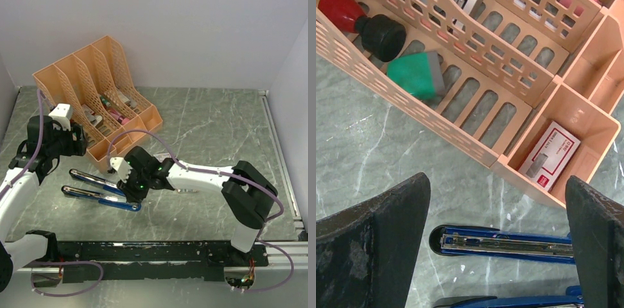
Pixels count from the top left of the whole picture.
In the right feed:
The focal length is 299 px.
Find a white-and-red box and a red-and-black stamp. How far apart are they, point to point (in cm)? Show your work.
White-and-red box: at (551, 153), depth ≈ 30.7 cm
Red-and-black stamp: at (362, 22), depth ≈ 27.9 cm
Offset across the image ≈ 22.1 cm
Depth offset = 30.7 - 27.9 = 2.8 cm
Straight-line distance = √(offset across the image² + depth offset²) = √(22.1² + 2.8²) = 22.3 cm
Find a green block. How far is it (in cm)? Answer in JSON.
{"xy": [418, 73], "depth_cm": 28.9}
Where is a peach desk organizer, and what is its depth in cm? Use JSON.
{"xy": [603, 39], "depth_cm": 28.8}
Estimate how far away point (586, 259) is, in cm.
10.7
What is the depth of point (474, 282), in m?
0.294
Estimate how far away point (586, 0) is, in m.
0.260
